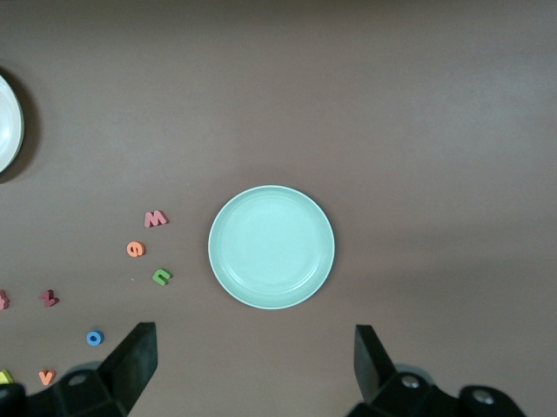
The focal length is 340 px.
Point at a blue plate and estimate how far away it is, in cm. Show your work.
Pixel: (271, 239)
Opposite edges: (208, 247), (333, 247)
Span in pixels = 333 - 208 = 125 px
True span ~ 19.7 cm
Distance = focal length * true span / span in pixels = 340 * 19.7 / 125 = 53.6 cm
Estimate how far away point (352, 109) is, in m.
0.527
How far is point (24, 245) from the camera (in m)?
0.564
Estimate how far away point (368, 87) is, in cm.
52.3
